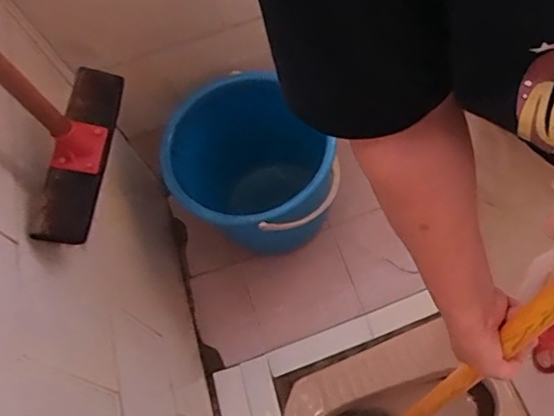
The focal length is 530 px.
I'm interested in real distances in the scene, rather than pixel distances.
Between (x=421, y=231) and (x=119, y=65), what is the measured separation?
35.57 inches

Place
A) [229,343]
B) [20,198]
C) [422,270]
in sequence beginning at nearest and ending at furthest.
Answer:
1. [422,270]
2. [20,198]
3. [229,343]

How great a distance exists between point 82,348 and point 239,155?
613mm

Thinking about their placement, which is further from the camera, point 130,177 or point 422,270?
point 130,177

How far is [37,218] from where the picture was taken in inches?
28.73

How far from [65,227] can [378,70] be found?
543 millimetres

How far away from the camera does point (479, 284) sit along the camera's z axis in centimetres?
43.3

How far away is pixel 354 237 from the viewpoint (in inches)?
50.21

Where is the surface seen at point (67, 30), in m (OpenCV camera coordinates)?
(-0.356, -0.310, 1.042)

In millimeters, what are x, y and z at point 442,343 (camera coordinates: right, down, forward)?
(358, 294, 1080)

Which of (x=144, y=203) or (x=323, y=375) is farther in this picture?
(x=144, y=203)

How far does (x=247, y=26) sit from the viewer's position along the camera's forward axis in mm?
1192

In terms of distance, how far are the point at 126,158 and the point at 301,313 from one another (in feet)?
1.731

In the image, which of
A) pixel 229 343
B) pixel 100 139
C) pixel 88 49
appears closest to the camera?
pixel 100 139

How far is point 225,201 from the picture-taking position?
1.302 m

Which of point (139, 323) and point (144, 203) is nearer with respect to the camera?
point (139, 323)

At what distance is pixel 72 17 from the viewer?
102.4 centimetres

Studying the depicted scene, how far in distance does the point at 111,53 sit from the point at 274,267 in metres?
0.596

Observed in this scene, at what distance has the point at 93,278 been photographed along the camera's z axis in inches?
33.57

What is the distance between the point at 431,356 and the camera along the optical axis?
3.555 ft

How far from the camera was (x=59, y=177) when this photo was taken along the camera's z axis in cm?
76.0

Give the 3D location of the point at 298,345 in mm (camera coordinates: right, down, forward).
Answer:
(56, 321, 1230)

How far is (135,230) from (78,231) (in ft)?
1.480
